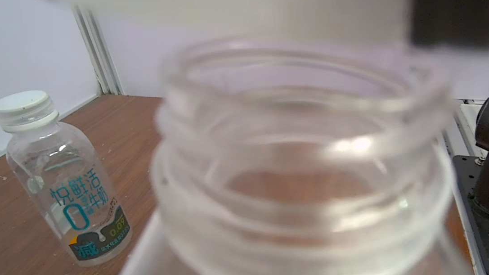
Q: What is the length of the slim bottle at its widest or tallest, whichever is longer?
1: 16.6cm 2: 28.4cm 3: 48.7cm
A: 1: 16.6cm
